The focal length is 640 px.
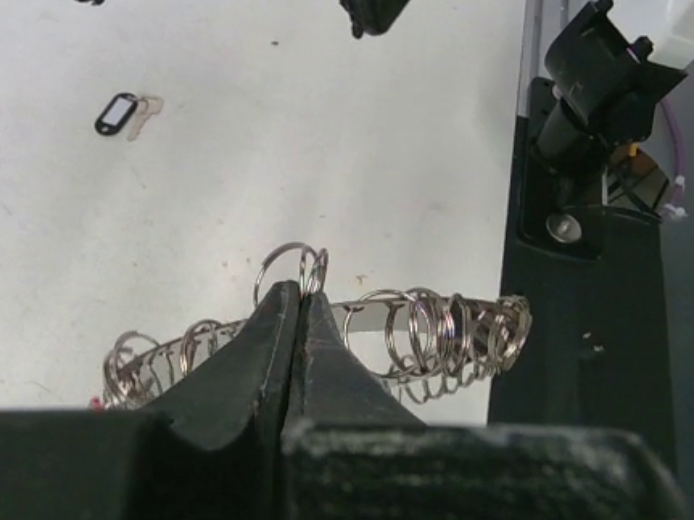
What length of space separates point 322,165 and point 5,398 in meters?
0.29

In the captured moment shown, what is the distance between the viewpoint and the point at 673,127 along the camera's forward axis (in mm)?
619

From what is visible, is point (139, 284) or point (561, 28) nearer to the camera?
point (139, 284)

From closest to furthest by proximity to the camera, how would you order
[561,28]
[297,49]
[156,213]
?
[156,213], [297,49], [561,28]

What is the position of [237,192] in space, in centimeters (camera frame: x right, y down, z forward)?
(-8.7, -5.4, 50.0)

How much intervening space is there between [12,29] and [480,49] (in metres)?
0.45

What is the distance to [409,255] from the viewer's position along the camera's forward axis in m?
0.50

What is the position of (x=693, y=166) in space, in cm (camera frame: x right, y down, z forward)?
(32.4, -8.8, 60.0)

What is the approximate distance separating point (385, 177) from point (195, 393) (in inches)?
18.06

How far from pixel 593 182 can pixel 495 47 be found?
0.19 metres

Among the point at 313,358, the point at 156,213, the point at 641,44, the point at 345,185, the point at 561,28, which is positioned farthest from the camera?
the point at 561,28

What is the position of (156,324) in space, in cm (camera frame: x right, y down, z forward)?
(-13.1, 4.4, 43.3)

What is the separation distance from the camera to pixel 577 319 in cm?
49.0

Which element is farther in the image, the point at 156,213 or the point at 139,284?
the point at 156,213

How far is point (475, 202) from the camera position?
535 millimetres

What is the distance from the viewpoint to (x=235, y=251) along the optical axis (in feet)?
1.55

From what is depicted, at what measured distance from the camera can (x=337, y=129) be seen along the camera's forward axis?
0.55 meters

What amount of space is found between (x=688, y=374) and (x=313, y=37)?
1.428ft

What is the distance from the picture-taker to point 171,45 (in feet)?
1.88

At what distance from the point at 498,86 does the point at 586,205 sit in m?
0.15

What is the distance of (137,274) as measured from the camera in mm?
450

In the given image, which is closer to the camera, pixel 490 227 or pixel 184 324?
pixel 184 324

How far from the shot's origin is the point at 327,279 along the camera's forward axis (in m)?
0.47
